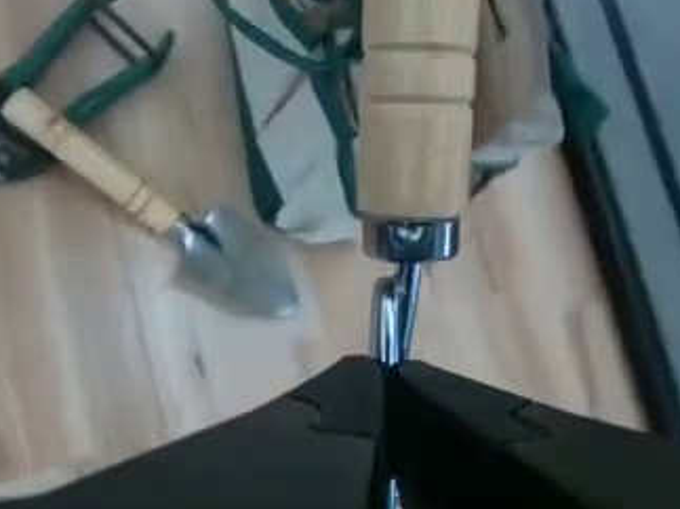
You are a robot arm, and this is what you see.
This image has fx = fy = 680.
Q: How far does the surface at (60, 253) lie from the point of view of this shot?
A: About 32.2 centimetres from the camera.
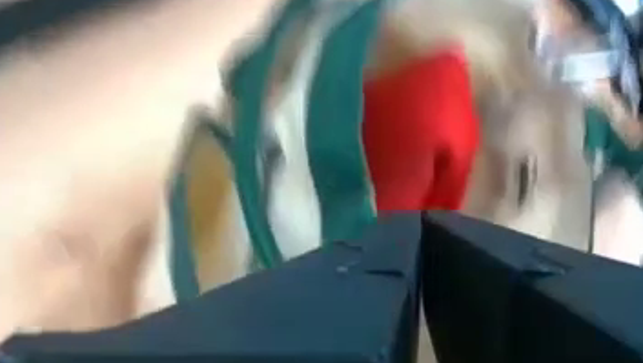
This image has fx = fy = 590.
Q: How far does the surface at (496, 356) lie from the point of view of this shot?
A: About 7.2 centimetres from the camera.
